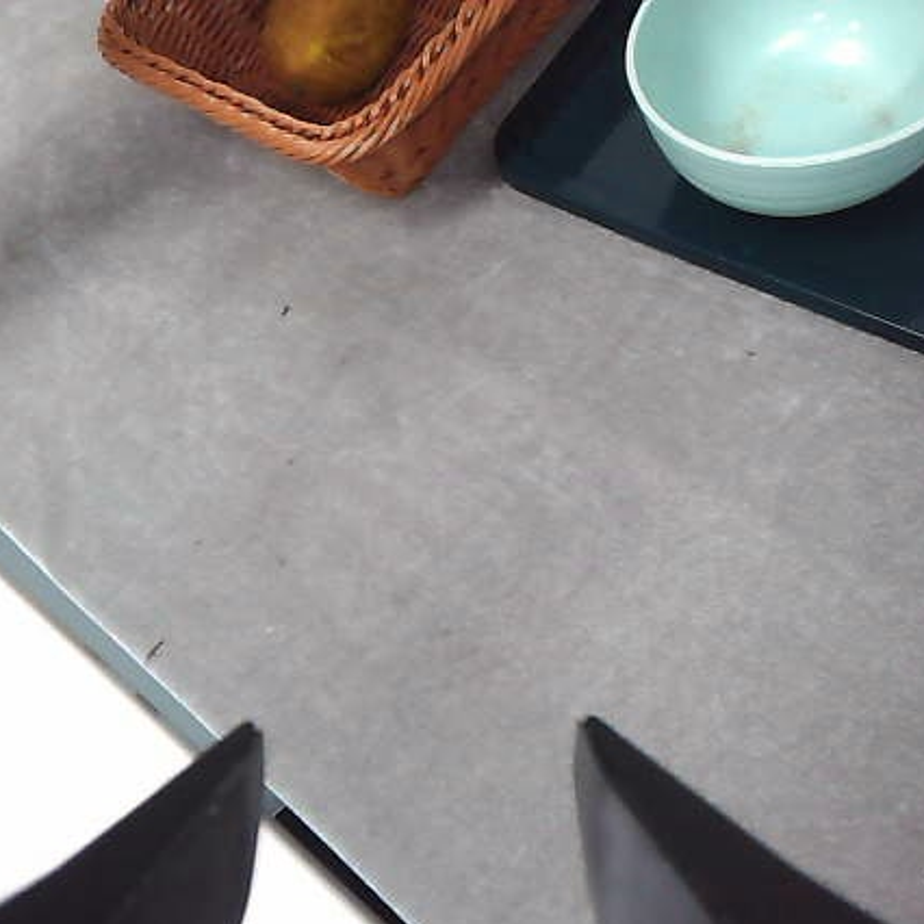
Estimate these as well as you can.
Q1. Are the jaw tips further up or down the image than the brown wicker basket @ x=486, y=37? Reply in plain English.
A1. In the image, the jaw tips appear further down.

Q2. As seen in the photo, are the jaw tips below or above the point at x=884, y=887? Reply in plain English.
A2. In the photo, the jaw tips are above the point at x=884, y=887.

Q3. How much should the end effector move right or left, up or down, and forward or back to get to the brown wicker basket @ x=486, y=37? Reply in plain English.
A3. Should be 1.1 inches to the right, 4.3 inches up and 13.2 inches forward.

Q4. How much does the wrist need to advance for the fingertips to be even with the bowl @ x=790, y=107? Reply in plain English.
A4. Estimated 12.2 inches.

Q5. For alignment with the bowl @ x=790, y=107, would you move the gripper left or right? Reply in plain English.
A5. Confirmed: right.

